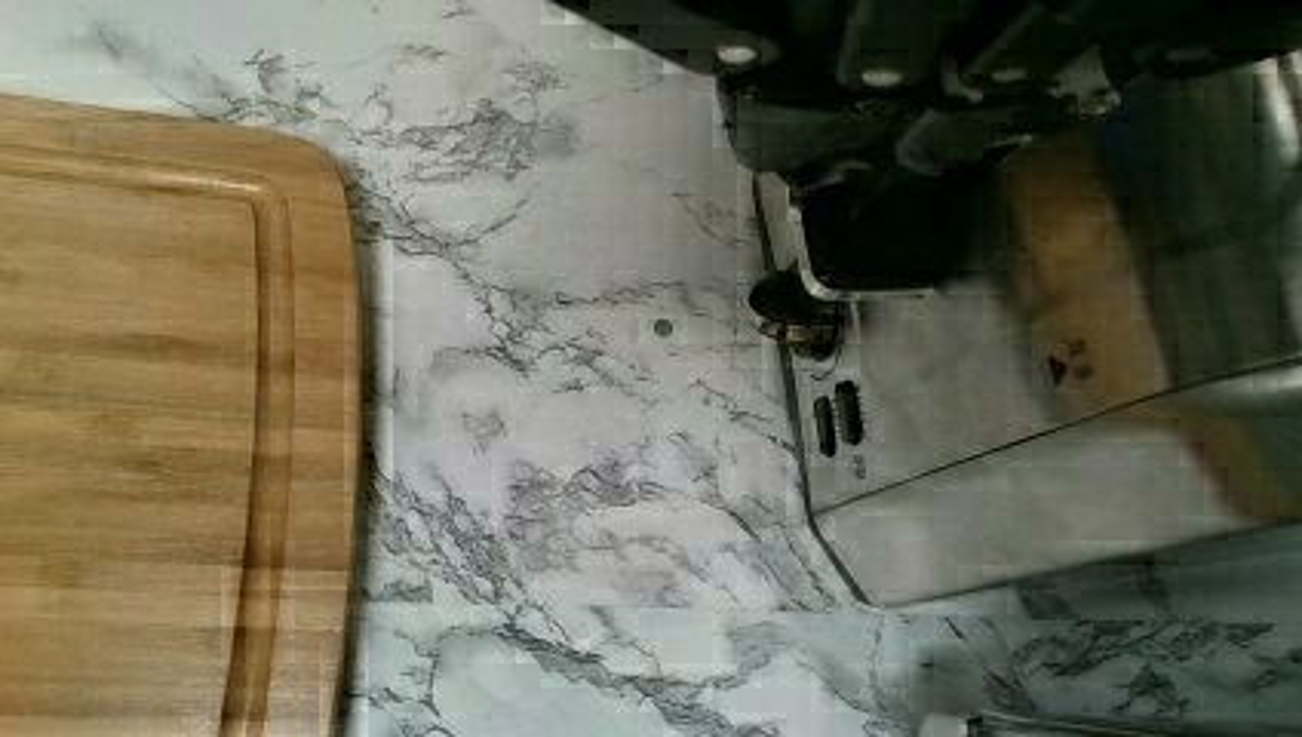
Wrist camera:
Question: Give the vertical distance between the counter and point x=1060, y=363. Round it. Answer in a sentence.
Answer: Relative to the counter, the height of point x=1060, y=363 is 6in.

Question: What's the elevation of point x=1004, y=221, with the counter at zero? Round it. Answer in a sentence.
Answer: Relative to the counter, the height of point x=1004, y=221 is 5in.

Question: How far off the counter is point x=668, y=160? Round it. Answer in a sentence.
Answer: Relative to the counter, the height of point x=668, y=160 is 0in.

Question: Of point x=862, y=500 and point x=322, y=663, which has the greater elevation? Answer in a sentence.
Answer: Of point x=862, y=500 and point x=322, y=663, point x=862, y=500 is higher.

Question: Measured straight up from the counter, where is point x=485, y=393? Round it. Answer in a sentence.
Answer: Point x=485, y=393 is 0in above the counter.

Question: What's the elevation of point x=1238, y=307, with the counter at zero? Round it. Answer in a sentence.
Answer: Relative to the counter, the height of point x=1238, y=307 is 6in.

